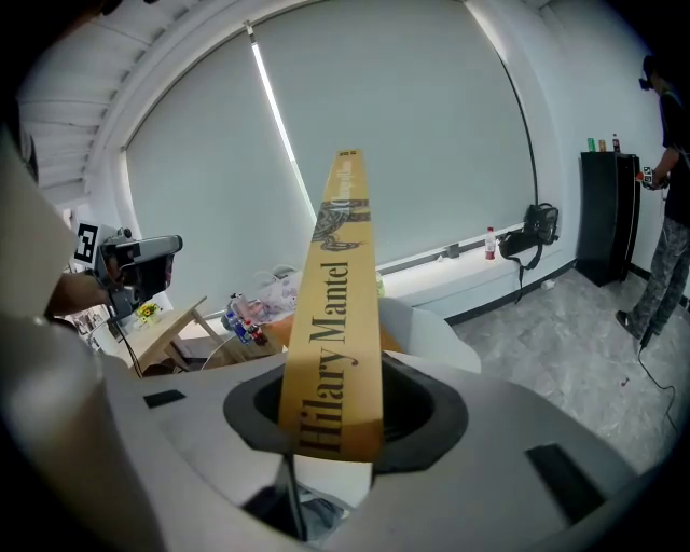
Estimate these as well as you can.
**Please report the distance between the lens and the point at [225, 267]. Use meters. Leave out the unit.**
1.093

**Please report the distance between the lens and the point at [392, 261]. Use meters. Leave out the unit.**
0.996

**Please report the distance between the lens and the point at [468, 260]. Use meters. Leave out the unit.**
0.915

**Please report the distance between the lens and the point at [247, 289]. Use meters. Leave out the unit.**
1.165

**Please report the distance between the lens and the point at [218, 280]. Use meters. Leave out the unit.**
1.139

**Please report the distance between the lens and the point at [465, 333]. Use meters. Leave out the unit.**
0.853

